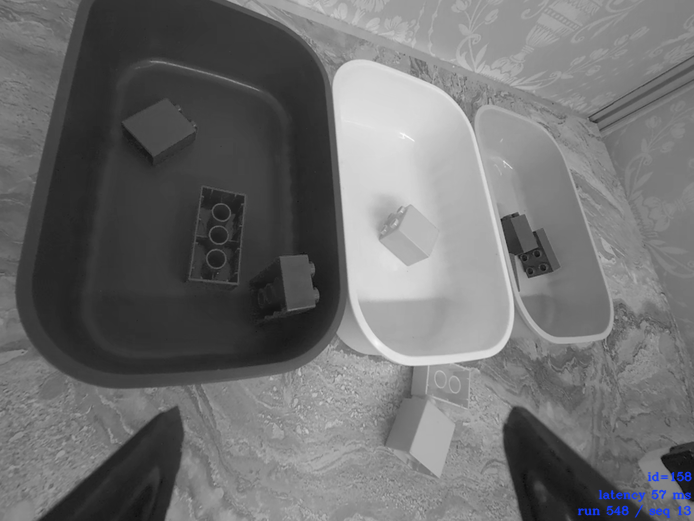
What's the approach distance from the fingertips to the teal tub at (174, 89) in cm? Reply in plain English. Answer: 23.8 centimeters more.
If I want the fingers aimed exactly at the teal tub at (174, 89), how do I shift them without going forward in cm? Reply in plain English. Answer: That's 13.3 centimeters left and 5.8 centimeters up.
